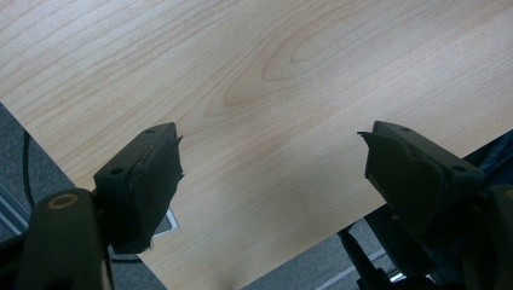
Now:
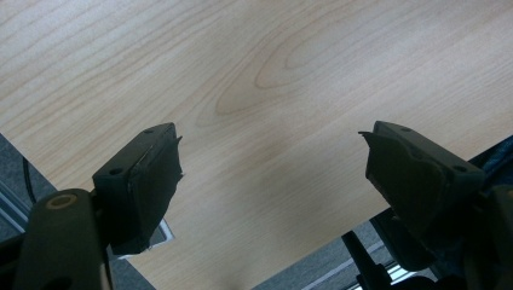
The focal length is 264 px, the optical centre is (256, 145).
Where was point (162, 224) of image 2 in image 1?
[168, 213]
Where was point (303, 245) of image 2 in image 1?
[305, 238]
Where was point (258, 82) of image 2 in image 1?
[265, 75]
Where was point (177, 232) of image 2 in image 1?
[182, 221]
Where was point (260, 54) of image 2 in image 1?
[268, 48]
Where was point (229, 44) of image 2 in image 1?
[238, 37]
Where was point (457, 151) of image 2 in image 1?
[456, 146]
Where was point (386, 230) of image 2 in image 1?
[385, 232]
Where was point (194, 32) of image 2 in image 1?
[205, 25]
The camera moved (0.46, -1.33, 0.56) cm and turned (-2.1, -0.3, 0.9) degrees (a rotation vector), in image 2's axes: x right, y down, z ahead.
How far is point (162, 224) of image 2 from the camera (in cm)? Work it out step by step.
Match in image 1: (168, 213)
Lens distortion: small
With the camera's turn undone = (168, 213) rotated by (2.1, 0.3, -0.9) degrees = (171, 204)
Disparity in y = 204 - 224 = -20 px
Pixels from centre = 204 - 145 = 59 px
Depth = (focal length × move down - pixels from centre × move ahead) / disparity = (264 × (-1.33) - 59 × 0.56) / (-20) = (-351.12 - 33.04) / (-20) = -384.16 / (-20) = 19.2 cm
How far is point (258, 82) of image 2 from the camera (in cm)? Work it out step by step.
Match in image 1: (265, 75)
Lens distortion: small
With the camera's turn undone = (265, 75) rotated by (2.1, 0.3, -0.9) degrees = (265, 64)
Disparity in y = 64 - 82 = -18 px
Pixels from centre = 64 - 145 = -81 px
Depth = (focal length × move down - pixels from centre × move ahead) / disparity = (264 × (-1.33) - (-81) × 0.56) / (-18) = (-351.12 - (-45.36)) / (-18) = -305.76 / (-18) = 17.0 cm
